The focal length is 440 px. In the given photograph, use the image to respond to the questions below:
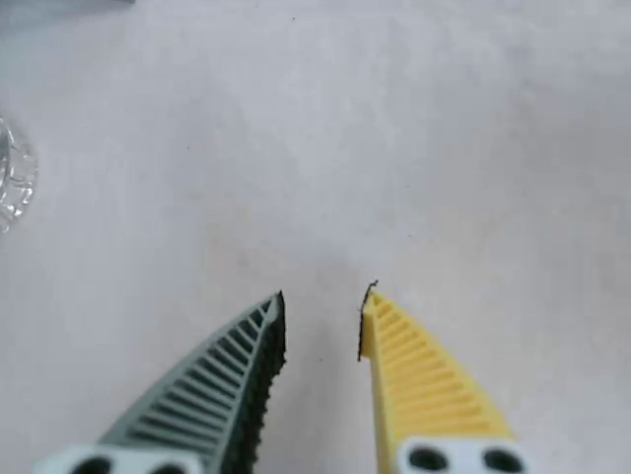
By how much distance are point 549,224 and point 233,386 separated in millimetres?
109

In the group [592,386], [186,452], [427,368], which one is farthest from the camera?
[592,386]

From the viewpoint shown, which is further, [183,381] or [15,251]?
[15,251]

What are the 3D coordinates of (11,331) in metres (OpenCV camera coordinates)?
(-0.131, 0.040, 0.191)

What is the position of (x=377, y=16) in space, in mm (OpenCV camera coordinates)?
(24, -87, 177)

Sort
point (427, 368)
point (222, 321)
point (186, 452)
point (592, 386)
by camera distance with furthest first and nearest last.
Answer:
1. point (222, 321)
2. point (592, 386)
3. point (427, 368)
4. point (186, 452)

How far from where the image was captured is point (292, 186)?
170 millimetres

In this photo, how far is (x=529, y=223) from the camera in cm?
14.3

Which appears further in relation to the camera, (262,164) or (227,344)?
(262,164)

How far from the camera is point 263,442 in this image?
0.151 m

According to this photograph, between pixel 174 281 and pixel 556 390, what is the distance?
13.6 cm

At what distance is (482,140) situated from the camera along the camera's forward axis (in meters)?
0.154

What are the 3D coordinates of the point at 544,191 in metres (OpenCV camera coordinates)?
(0.074, -0.015, 0.144)

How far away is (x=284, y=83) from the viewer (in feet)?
0.598

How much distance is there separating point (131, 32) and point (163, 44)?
0.021 m

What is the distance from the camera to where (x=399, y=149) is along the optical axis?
162 mm

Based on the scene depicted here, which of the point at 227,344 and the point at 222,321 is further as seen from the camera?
the point at 222,321

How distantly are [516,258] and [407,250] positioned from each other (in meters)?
0.034

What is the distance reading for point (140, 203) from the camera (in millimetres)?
188

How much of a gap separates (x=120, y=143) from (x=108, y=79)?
3.6 cm

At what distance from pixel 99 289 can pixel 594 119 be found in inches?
7.60

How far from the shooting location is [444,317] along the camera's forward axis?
0.144 m

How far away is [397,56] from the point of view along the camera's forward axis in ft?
0.559
